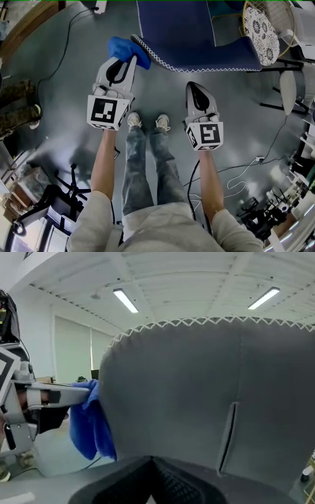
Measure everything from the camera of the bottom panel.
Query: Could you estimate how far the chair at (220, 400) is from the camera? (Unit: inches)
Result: 5
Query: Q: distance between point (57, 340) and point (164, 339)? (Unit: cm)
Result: 390
